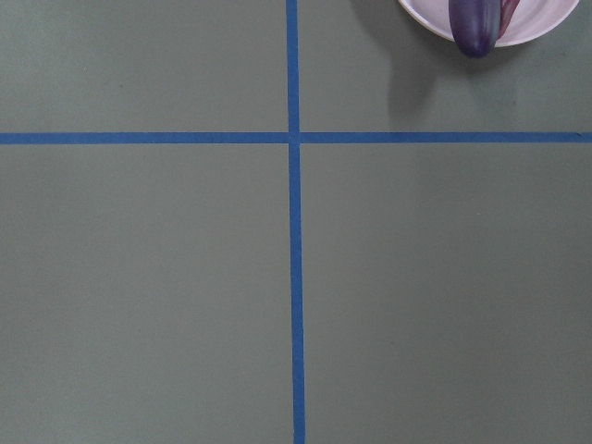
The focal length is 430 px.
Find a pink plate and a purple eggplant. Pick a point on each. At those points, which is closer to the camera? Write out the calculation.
Pink plate: pixel (535, 18), depth ≈ 39.3 cm
Purple eggplant: pixel (475, 18), depth ≈ 34.0 cm
Compare the depths: 34.0 < 39.3
Closer to the camera: purple eggplant
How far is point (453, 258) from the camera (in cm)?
39.0
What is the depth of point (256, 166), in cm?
38.4
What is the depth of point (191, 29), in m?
0.39
